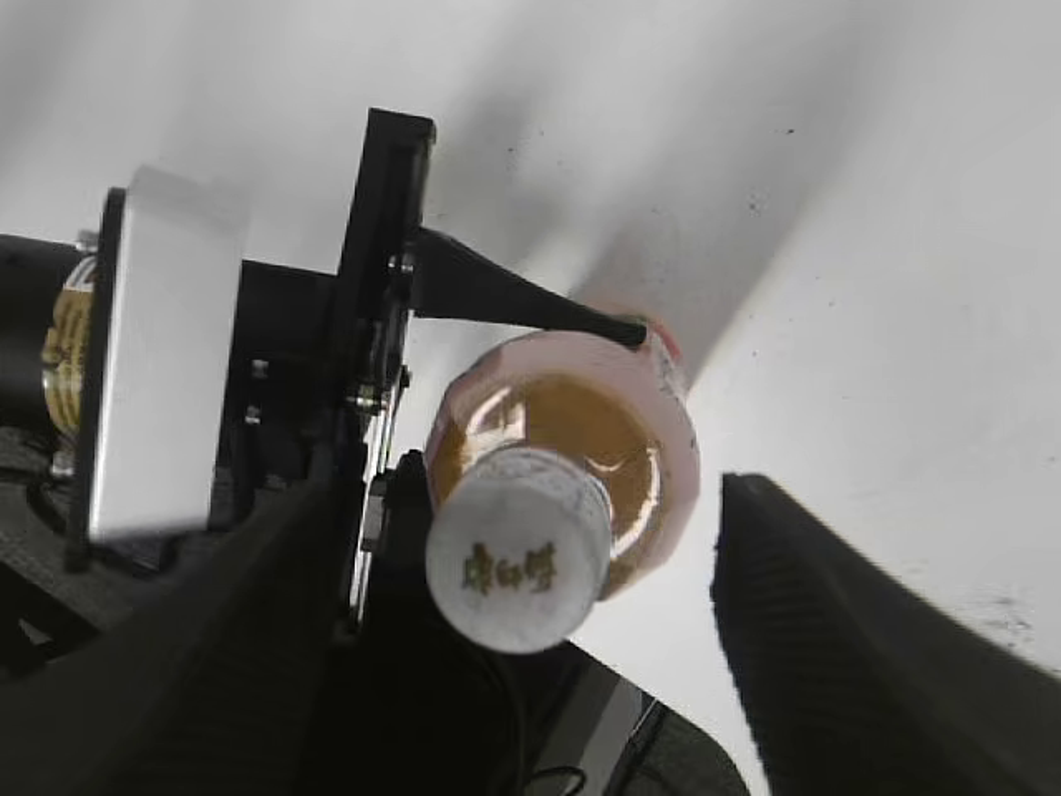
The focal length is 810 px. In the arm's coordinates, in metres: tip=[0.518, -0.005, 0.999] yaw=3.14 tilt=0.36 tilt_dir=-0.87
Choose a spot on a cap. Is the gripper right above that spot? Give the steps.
Cap: at (516, 569)
Going straight down, the gripper lands at: (534, 526)
Error right in the image ≈ -0.003 m
Error up in the image ≈ -0.007 m
Image right, in the arm's axes = (cos(yaw), sin(yaw)) = (cos(3.14), sin(3.14)) = (-1.000, 0.002)
Image up, in the arm's axes = (-sin(yaw), cos(yaw)) = (-0.002, -1.000)
Move = error right × image right + error up × image up = -0.003 × (-1.000, 0.002) + (-0.007) × (-0.002, -1.000) = (0.003, 0.007) m
Target = tip + move = (0.518, -0.005) + (0.003, 0.007) = (0.521, 0.002) m
Distance to move = √(0.003² + 0.007²) = 0.008 m
Lined up (within 0.02 m)? 0.008 < 0.02, so yes
